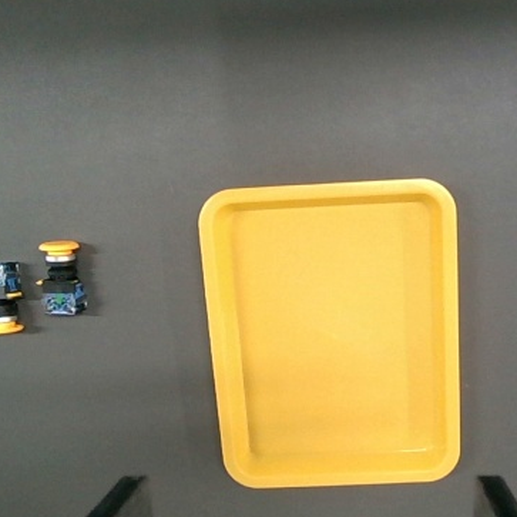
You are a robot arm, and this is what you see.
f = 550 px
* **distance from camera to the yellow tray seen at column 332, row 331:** 618 mm
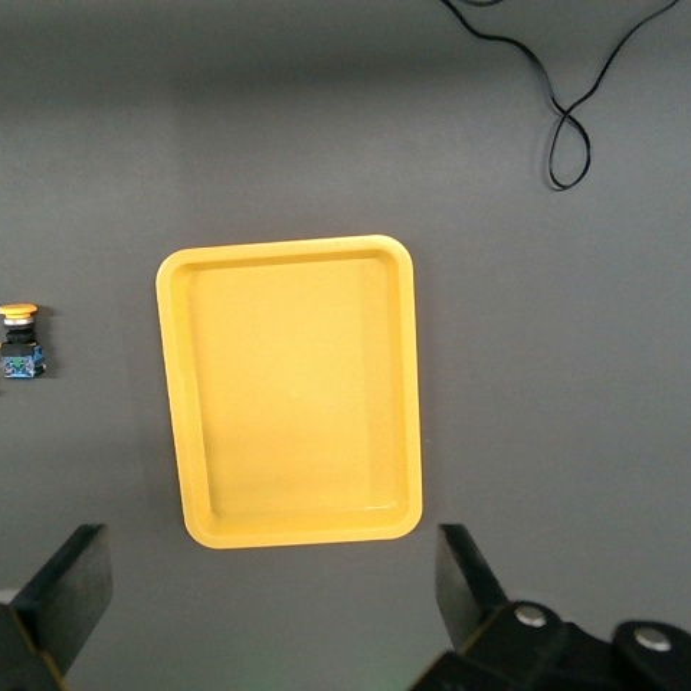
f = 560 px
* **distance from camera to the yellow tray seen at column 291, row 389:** 623 mm
